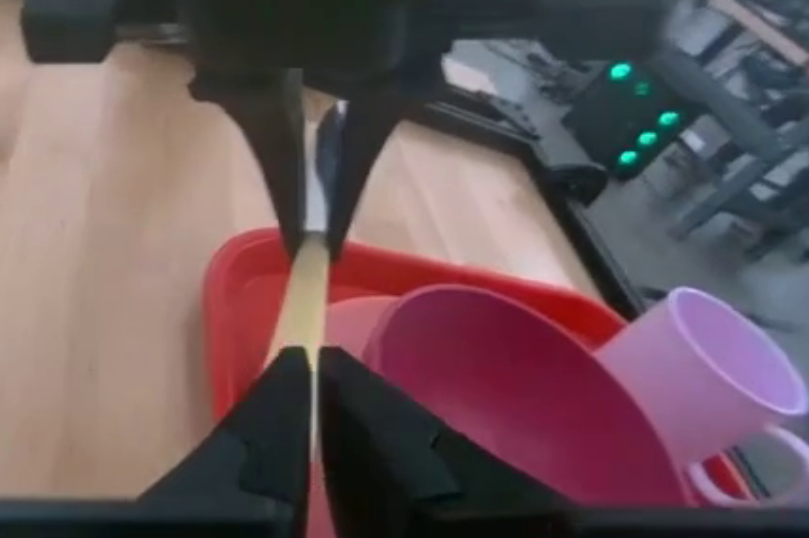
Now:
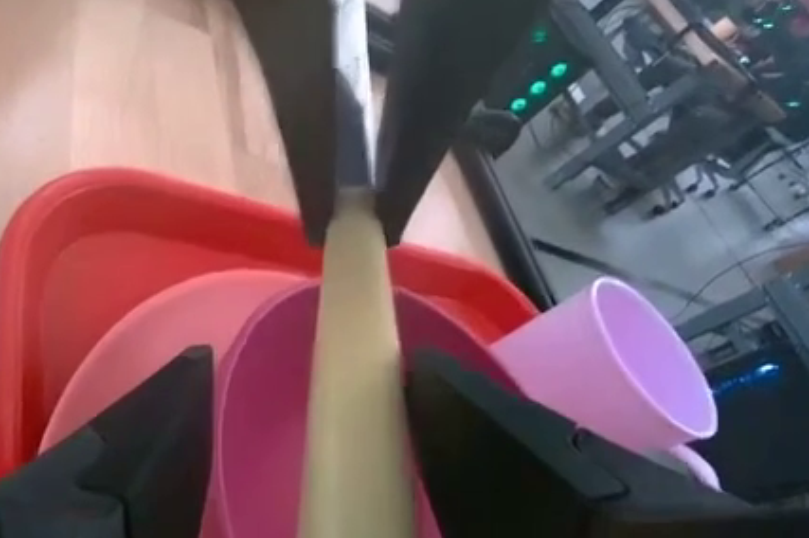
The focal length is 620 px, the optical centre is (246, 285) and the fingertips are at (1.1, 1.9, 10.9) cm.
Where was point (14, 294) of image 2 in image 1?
[216, 315]
